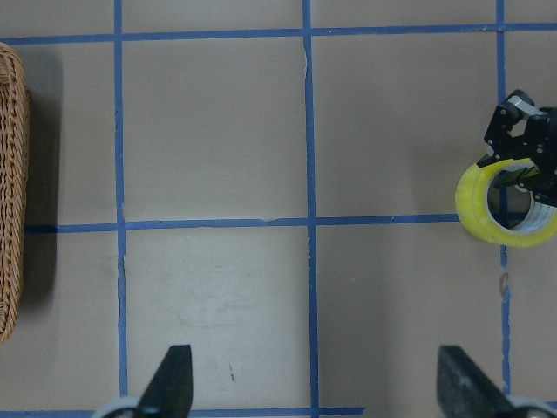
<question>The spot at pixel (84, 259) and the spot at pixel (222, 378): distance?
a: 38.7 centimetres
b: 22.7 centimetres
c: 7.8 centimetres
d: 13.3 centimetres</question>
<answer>b</answer>
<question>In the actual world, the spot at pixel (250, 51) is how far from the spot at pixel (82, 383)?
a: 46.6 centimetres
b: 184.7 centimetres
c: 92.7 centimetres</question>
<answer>a</answer>
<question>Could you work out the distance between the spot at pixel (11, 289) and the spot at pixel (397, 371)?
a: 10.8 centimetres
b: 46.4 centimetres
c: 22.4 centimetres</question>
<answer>b</answer>
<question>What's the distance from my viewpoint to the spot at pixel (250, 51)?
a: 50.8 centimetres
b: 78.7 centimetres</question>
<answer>a</answer>
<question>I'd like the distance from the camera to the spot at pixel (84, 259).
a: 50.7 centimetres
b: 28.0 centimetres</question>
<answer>a</answer>
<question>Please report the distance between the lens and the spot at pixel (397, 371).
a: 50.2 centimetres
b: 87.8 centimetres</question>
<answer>a</answer>
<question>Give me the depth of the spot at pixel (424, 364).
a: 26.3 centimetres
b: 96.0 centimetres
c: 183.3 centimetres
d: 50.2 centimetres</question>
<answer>d</answer>
